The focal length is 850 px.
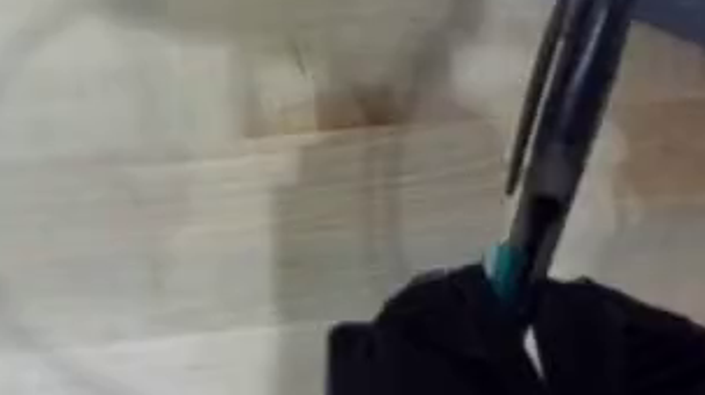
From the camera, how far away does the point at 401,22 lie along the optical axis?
398mm

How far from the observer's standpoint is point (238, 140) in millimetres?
397

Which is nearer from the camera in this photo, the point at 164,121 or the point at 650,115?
the point at 164,121

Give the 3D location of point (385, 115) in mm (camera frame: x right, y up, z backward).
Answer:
(15, 39, -403)

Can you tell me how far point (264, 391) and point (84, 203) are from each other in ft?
0.414

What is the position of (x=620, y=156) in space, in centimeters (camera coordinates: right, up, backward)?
(12.9, 1.9, -41.8)

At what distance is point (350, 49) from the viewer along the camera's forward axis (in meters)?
0.397

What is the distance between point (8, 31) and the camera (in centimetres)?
37.9

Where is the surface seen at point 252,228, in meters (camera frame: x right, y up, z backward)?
(-0.048, -0.015, -0.403)

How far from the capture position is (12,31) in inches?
14.92

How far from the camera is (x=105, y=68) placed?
1.265 ft

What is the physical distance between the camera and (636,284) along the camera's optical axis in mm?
428

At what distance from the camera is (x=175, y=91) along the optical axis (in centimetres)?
39.1

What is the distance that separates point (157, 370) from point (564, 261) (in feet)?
0.678

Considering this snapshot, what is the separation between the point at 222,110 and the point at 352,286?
0.346 ft

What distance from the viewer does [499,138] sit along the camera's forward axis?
0.410m

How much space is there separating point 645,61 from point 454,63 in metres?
0.092

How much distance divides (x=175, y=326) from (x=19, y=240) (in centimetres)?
8.4

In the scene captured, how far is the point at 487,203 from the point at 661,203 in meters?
0.087
